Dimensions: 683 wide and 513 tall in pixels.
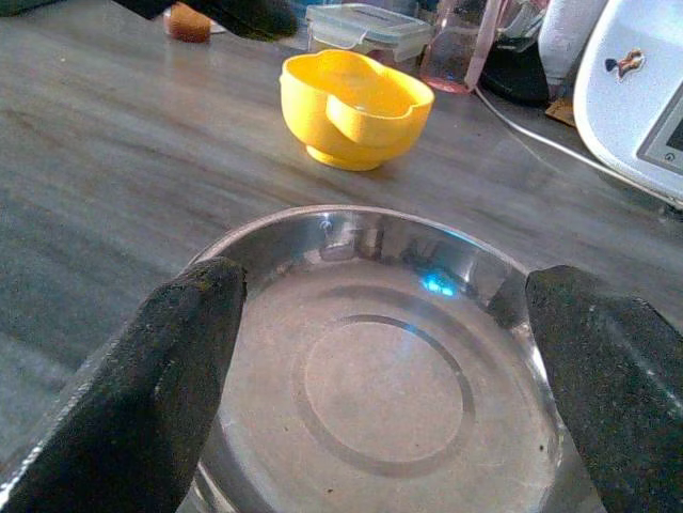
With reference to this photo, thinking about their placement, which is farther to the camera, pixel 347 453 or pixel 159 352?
pixel 347 453

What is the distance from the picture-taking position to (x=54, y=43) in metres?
0.408

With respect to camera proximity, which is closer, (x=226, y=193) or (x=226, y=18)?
(x=226, y=18)

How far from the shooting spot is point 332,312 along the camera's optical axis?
187mm

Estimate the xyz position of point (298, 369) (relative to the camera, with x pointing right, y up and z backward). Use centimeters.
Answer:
(-1.7, -4.5, -16.2)

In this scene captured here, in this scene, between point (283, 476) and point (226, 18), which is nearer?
point (283, 476)

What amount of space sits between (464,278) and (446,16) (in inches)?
16.34

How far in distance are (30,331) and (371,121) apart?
0.635 feet

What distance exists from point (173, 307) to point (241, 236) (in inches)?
4.12

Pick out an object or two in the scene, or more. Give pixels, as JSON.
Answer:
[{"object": "yellow bowl", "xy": [356, 107]}]

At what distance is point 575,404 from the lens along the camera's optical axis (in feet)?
0.269

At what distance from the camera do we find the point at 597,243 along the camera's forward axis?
0.993ft

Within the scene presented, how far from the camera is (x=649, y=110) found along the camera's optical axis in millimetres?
359

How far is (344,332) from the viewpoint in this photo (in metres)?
0.181

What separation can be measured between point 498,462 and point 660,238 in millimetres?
271

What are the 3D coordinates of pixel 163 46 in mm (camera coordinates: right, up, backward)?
(-191, 215, -459)

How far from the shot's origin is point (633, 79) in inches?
14.48

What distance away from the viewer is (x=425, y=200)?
30.3 cm
